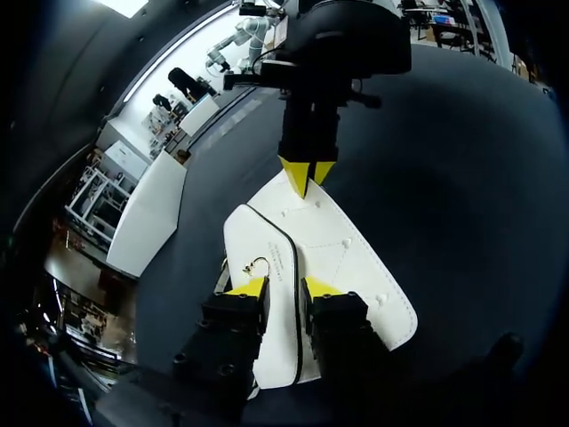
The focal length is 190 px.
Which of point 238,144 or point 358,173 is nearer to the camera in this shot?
point 358,173

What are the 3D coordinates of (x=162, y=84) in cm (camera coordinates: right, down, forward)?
(-335.6, -352.7, 345.4)

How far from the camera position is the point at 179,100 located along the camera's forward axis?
395.7 centimetres

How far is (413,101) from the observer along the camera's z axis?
0.761 feet

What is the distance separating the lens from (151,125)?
408.0cm

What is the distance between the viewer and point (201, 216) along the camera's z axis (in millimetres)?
413

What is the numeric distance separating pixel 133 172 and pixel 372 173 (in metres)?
5.31

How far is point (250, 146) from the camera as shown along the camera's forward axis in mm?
462

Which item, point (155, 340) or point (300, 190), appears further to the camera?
point (155, 340)

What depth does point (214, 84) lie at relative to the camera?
13.043 ft

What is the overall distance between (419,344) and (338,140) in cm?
29.6

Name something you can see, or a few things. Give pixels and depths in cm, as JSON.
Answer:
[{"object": "small gold clasp", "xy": [248, 268], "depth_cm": 17.4}]

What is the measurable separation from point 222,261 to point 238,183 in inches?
6.86

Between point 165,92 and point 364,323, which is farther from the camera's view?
point 165,92

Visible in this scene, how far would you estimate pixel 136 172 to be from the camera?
145.46 inches

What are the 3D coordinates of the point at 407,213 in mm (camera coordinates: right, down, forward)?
(128, 2, 166)

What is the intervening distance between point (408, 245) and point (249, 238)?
16.1 cm

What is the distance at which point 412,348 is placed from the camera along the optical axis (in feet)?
0.32
